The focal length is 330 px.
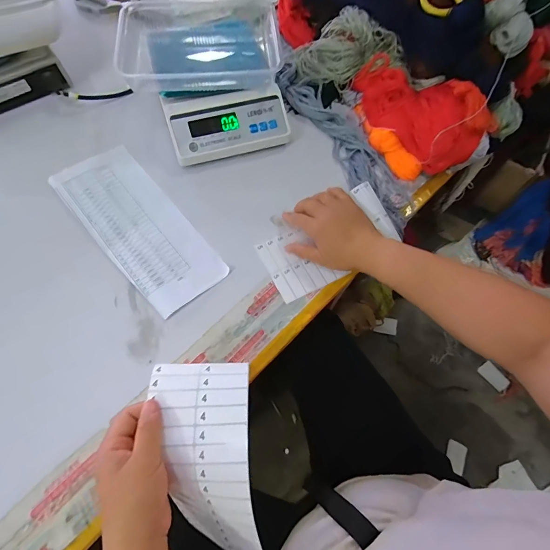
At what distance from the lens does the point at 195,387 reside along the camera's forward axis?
0.343 meters

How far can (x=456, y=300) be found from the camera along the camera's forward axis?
15.02 inches

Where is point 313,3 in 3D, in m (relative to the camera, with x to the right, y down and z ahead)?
(0.069, -0.487, 0.597)

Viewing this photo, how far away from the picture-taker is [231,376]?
353 mm

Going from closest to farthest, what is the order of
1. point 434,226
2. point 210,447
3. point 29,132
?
point 210,447 < point 29,132 < point 434,226

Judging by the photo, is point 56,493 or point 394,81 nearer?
point 56,493

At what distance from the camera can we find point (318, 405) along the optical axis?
67.2 cm

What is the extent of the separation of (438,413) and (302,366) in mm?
590

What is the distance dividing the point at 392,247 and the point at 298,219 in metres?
0.138

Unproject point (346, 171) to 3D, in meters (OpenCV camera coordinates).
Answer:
(0.118, -0.171, 0.550)

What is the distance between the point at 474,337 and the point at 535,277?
1.013 metres

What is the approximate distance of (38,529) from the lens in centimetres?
34.9

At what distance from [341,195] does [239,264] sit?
0.177m

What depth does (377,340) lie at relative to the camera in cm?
106.4

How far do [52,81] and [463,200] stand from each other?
104.7 cm

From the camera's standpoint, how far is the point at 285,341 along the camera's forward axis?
17.21 inches

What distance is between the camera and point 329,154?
22.48 inches

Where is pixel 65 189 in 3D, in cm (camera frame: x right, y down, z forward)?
(-31.3, -12.8, 49.7)

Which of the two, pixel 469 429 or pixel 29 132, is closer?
pixel 29 132

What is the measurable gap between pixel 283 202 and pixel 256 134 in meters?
0.118

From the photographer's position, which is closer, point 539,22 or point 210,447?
point 210,447

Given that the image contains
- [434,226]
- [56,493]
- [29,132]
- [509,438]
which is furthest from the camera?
[434,226]

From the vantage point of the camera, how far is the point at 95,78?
1.994ft
